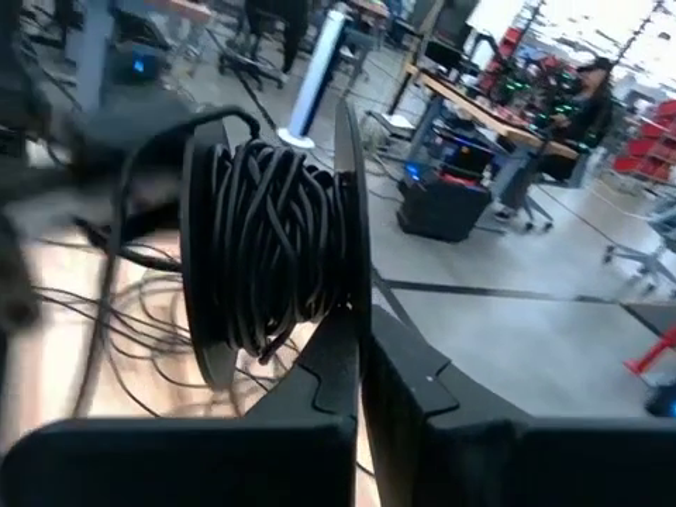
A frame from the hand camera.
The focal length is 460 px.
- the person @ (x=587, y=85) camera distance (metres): 3.36
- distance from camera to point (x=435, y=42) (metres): 3.42
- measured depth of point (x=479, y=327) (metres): 2.26
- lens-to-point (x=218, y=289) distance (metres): 0.11
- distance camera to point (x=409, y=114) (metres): 4.13
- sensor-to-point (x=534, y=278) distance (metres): 3.04
